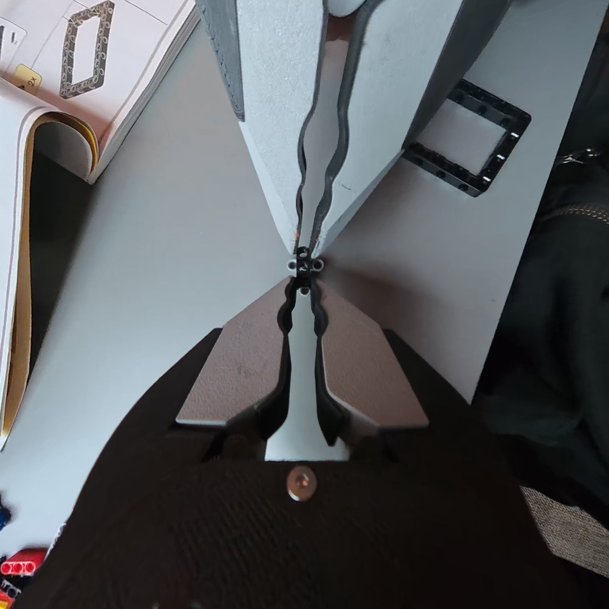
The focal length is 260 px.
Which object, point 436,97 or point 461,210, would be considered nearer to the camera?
point 436,97

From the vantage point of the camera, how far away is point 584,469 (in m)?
0.164

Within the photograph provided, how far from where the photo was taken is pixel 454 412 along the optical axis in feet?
0.219

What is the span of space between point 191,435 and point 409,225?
16.4 cm

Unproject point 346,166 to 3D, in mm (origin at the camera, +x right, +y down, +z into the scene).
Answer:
(17, -54, 100)

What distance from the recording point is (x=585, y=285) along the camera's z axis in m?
0.147

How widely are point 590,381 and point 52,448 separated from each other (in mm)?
341

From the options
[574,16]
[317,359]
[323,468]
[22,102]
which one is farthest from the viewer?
[574,16]

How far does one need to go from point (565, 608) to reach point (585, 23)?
292mm

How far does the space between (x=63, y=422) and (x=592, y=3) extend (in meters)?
0.441

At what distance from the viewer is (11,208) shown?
14.2 cm

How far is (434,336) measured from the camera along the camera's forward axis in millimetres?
163

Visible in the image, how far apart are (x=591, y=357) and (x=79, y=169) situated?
339mm

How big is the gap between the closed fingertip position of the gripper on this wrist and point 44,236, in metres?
0.186

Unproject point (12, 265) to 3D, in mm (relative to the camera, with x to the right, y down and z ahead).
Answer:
(-169, -22, 148)

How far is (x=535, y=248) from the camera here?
0.159 meters

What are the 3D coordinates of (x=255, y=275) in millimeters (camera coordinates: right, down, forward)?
(-32, -19, 170)

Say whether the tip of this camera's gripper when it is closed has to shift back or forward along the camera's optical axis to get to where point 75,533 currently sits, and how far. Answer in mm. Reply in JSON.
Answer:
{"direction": "back", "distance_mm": 106}

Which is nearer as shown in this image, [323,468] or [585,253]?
[323,468]

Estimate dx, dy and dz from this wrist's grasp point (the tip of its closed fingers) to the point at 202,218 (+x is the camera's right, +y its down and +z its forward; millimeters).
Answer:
(-69, -44, 21)

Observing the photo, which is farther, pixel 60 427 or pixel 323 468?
pixel 60 427

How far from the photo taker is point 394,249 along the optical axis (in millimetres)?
166

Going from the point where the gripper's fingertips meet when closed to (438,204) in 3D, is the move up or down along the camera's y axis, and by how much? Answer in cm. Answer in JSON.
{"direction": "up", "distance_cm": 4.9}

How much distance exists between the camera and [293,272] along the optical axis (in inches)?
6.60

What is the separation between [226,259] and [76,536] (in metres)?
0.145

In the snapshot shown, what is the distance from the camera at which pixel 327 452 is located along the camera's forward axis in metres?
0.164

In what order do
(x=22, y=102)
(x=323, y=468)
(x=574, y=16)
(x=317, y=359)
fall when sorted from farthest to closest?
(x=574, y=16) > (x=22, y=102) > (x=317, y=359) > (x=323, y=468)
